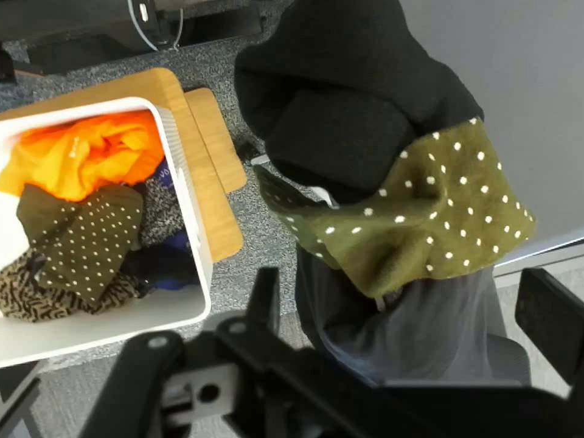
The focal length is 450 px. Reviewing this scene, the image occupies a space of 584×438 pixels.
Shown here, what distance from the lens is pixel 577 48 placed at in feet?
2.11

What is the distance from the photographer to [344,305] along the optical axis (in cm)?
27.8

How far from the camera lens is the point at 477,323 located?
305 mm

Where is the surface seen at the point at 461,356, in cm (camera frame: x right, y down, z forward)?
(10.6, 8.5, 27.2)

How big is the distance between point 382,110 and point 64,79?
1345mm

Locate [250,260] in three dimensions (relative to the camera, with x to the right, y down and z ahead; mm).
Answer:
(-131, 131, 1429)

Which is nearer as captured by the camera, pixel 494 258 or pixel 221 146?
pixel 494 258

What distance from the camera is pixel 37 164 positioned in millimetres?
619

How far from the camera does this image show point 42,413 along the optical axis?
148.8cm

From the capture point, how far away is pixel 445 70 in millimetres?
242

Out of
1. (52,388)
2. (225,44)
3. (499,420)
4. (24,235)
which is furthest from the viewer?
(52,388)

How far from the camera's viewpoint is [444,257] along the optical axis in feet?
0.79

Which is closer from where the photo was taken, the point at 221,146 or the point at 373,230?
the point at 373,230

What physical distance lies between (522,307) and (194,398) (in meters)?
0.11

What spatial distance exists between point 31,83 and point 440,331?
1.41 meters

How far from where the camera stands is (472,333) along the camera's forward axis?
0.29m

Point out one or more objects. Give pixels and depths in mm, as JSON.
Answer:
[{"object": "orange cloth", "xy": [101, 152], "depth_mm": 621}]

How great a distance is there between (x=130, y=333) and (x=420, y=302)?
444 mm
